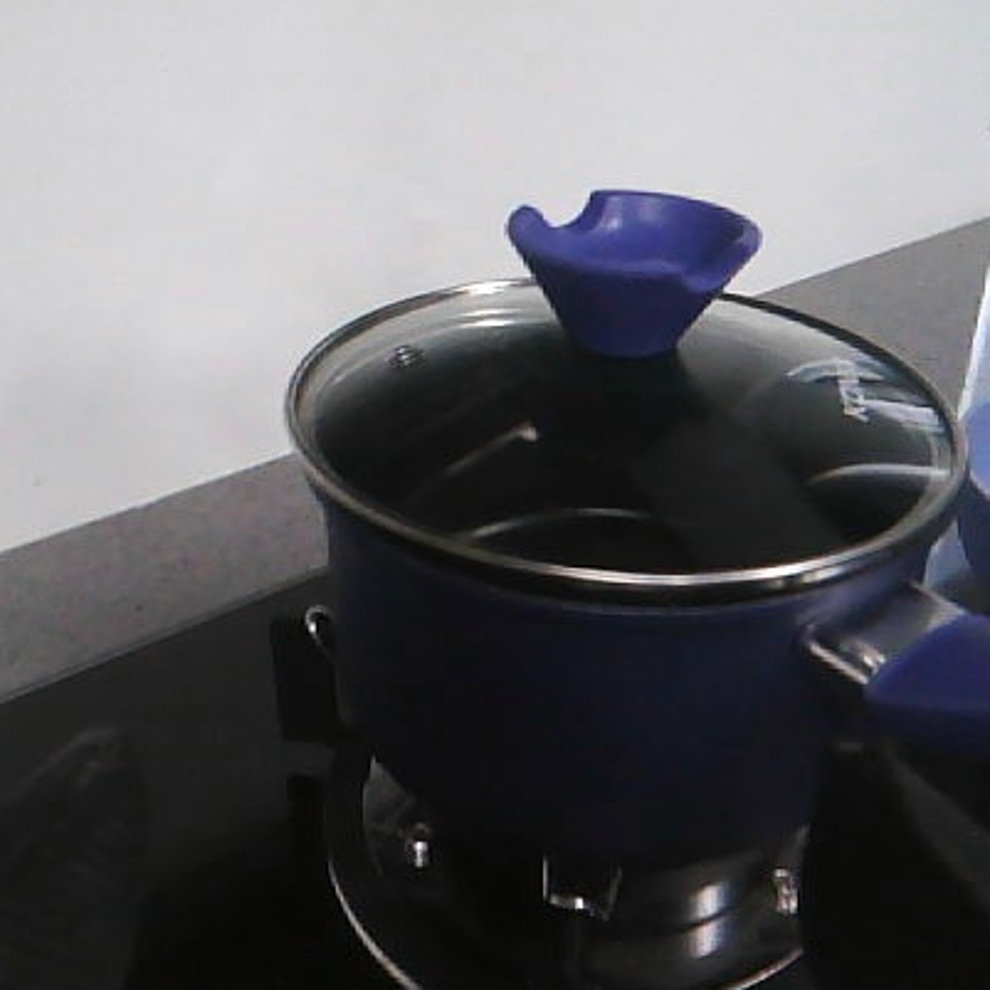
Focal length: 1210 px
Input: Along the gripper's pointing direction, how far is the fingertip plane from the pot at pixel (635, 499)?
A: 0.266 meters
B: 0.143 meters
Output: B
Input: The gripper must shift which way to line up with the pot at pixel (635, 499), left or right?
A: left
B: right
Output: B
